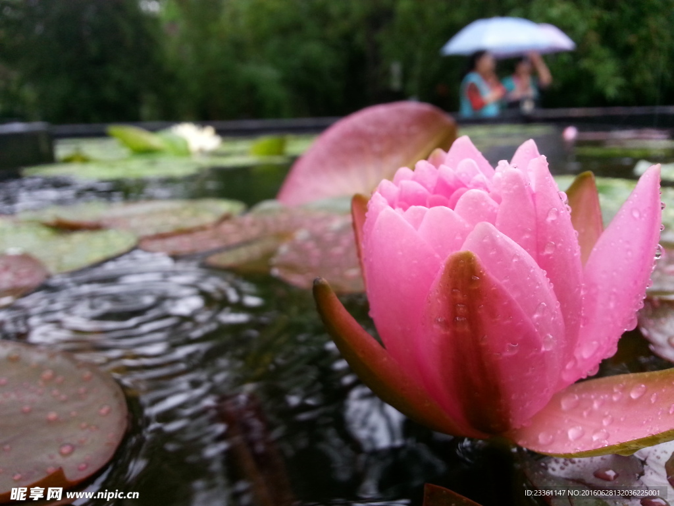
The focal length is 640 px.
nearest to cam (the white umbrella at <506, 37>|point <158, 419>) = Point <158, 419>
point <137, 394> / point <293, 394> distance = 0.36 meters
point <137, 394> z-depth = 1.49 meters
